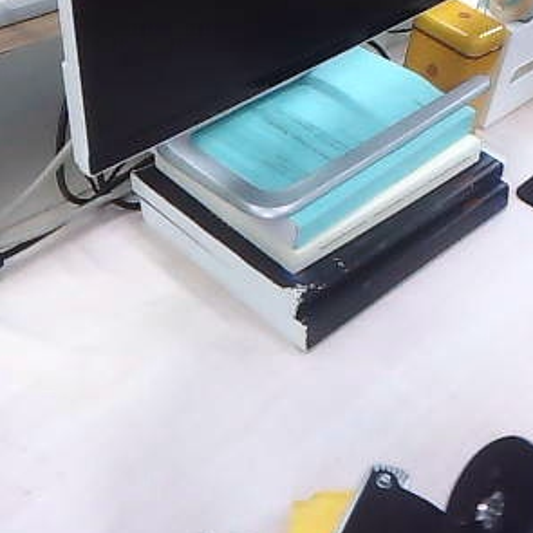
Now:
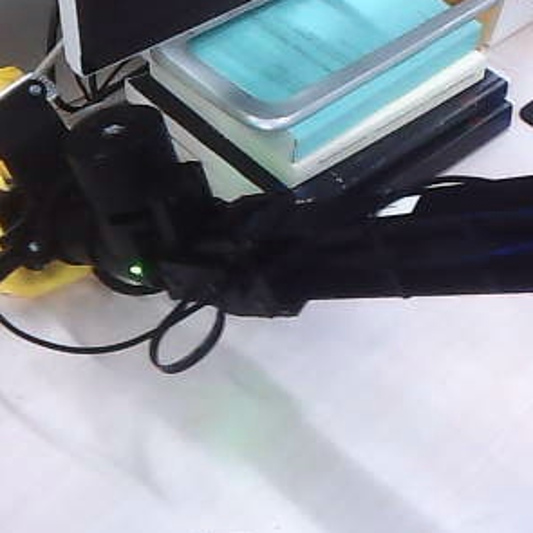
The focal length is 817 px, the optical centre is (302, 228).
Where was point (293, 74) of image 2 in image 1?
[294, 163]
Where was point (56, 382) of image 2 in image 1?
[64, 475]
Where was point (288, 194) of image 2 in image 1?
[291, 279]
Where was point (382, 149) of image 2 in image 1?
[382, 232]
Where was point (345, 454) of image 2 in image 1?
out of view
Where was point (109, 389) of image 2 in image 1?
[116, 481]
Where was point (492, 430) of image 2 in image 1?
hidden
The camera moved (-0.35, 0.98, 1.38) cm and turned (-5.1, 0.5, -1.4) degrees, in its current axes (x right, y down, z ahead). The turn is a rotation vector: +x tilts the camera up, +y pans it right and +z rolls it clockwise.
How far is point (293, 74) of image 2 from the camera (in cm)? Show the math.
Same point in image 1: (294, 163)
Lens distortion: small
Corrected for the turn = (294, 163) rotated by (5.1, -0.5, 1.4) degrees = (289, 89)
Shift in y = 89 - 74 = 15 px
Pixels from centre = 89 - 228 = -139 px
Depth = (focal length · move down - pixels from centre · move ahead) / shift = (817 · 0.98 - (-139) · 1.38) / 15 = (800.66 - (-191.82)) / 15 = 992.48 / 15 = 66.2 cm
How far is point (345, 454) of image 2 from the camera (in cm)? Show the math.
Same point in image 1: out of view, so can't triangulate
Estimated depth ≈ 53.8 cm
